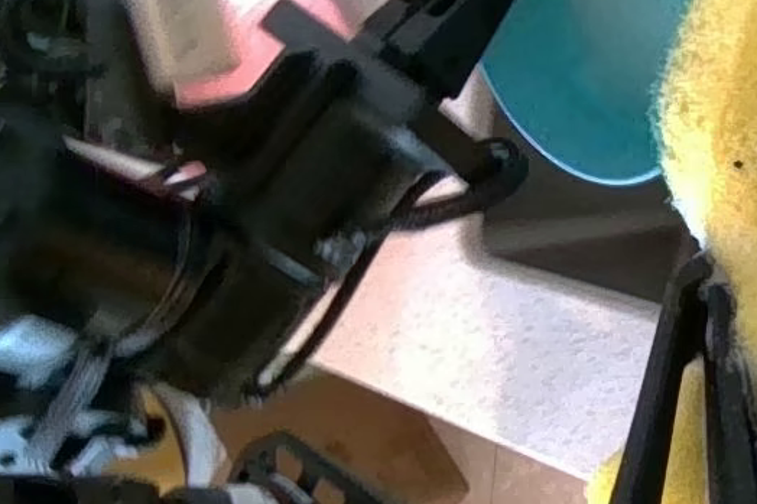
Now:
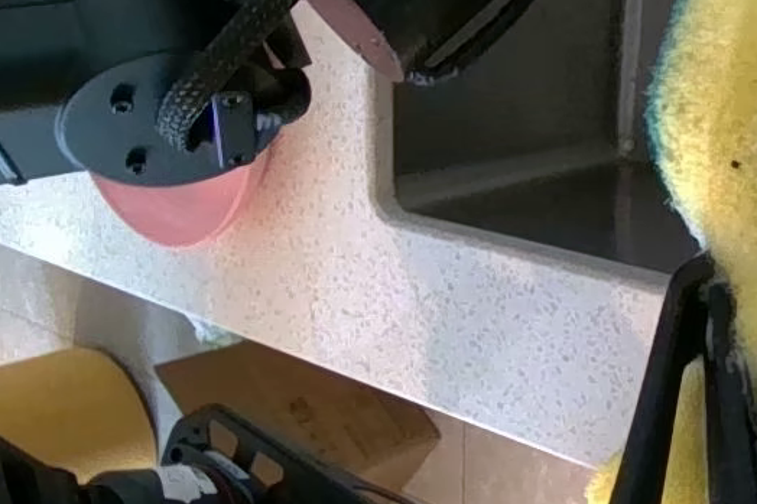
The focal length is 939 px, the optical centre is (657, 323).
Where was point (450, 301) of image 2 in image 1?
[527, 341]
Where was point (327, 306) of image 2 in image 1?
[406, 341]
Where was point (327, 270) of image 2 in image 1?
[411, 307]
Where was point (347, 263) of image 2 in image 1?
[431, 301]
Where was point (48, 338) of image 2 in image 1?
hidden
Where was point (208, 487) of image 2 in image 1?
out of view
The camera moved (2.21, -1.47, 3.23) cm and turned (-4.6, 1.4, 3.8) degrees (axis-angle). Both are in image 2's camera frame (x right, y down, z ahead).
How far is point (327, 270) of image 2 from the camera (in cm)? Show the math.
Same point in image 1: (411, 307)
Lens distortion: small
Without the rotation = (411, 307) rotated by (4.6, -1.4, -3.8) degrees = (382, 248)
Disparity in x = 382 - 327 = 55 px
Pixels from centre = 382 - 657 = -275 px
Depth = (focal length × move right - pixels from centre × move ahead) / disparity = (939 × 2.21 - (-275) × 3.23) / 55 = (2075.19 - (-888.25)) / 55 = 2963.44 / 55 = 53.9 cm
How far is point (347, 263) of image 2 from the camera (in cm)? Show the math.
Same point in image 1: (431, 301)
Lens distortion: small
Without the rotation = (431, 301) rotated by (4.6, -1.4, -3.8) degrees = (402, 241)
Disparity in x = 402 - 347 = 55 px
Pixels from centre = 402 - 657 = -255 px
Depth = (focal length × move right - pixels from centre × move ahead) / disparity = (939 × 2.21 - (-255) × 3.23) / 55 = (2075.19 - (-823.65)) / 55 = 2898.84 / 55 = 52.7 cm
